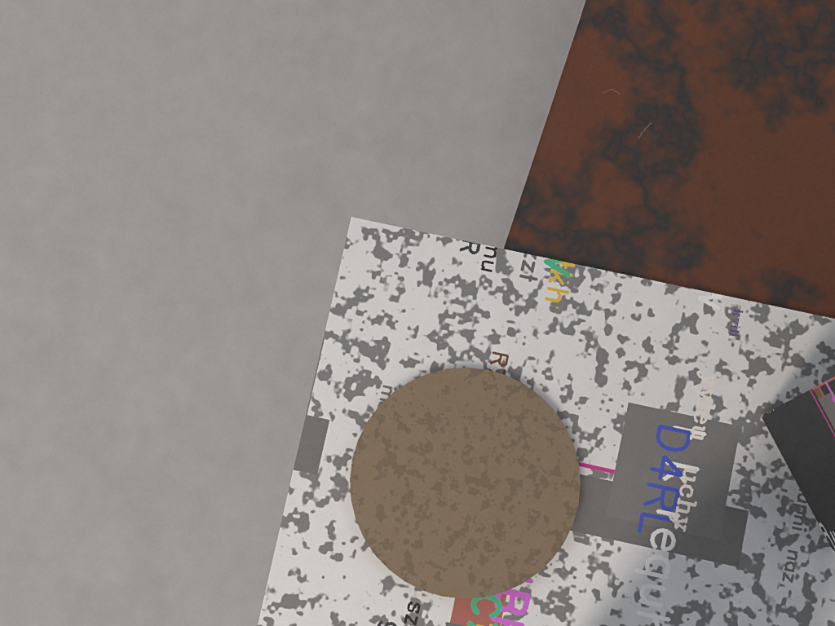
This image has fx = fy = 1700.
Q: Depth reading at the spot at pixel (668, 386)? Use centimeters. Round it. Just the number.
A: 65
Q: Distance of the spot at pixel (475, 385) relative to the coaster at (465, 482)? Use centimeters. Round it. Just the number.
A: 4
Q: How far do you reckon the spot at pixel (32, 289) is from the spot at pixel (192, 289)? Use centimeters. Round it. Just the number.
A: 13
